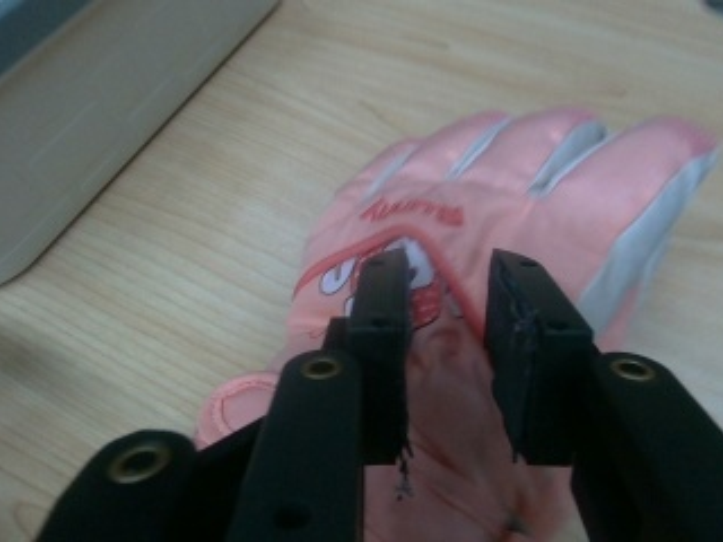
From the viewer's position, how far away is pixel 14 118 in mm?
195

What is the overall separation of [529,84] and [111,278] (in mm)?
225

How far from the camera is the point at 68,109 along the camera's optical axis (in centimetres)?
21.3

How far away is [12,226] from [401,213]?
178mm

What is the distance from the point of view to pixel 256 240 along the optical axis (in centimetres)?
22.7

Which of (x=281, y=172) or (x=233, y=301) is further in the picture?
(x=281, y=172)

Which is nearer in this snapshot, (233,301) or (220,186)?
(233,301)

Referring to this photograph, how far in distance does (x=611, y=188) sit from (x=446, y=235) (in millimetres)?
41

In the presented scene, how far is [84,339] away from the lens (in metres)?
0.21

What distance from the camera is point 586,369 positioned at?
0.232 feet

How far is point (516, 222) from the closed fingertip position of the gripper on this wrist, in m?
0.03

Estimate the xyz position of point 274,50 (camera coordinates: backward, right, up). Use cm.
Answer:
(-28.6, -4.9, 12.7)

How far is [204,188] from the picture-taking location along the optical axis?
0.24 meters

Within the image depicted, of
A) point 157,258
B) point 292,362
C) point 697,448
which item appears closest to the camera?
point 697,448

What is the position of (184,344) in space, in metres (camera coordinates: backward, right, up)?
(-0.208, -0.072, -0.030)

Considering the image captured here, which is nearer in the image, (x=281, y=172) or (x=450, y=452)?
(x=450, y=452)

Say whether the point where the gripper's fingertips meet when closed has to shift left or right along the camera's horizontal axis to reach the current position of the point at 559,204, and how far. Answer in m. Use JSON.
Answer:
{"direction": "right", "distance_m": 0.031}

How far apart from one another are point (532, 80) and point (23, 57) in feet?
0.73

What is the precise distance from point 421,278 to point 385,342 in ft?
0.14

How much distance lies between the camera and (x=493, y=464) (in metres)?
0.10

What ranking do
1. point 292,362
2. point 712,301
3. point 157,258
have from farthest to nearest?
point 157,258
point 712,301
point 292,362

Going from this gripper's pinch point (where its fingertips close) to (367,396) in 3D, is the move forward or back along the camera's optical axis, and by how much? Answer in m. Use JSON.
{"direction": "back", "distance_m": 0.033}

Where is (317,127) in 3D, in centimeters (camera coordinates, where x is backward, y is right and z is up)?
(-25.5, -2.2, 7.4)

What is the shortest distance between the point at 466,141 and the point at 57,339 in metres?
0.19

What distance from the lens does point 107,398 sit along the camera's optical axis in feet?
0.66

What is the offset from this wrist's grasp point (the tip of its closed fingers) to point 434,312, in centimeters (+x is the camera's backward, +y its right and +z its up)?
(-0.2, 0.0, -0.3)

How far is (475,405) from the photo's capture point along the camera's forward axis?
104mm
